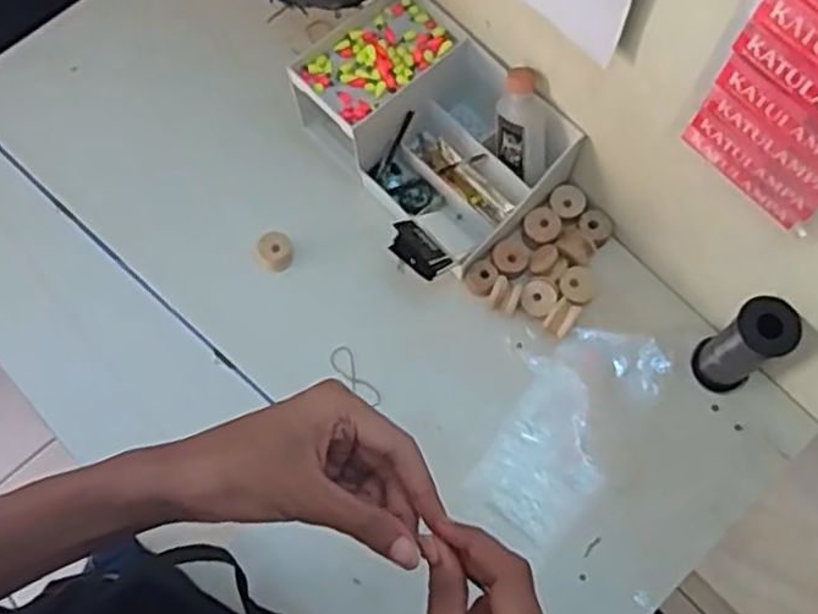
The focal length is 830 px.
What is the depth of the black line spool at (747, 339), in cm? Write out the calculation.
Edges: (695, 379), (797, 311)
True span ~ 10.3 cm
Apparent span = sqrt((797 - 695)**2 + (379 - 311)**2) = 123 px
Distance from the camera = focal length * true span / apparent span = 830 * 10.3 / 123 = 69.5 cm
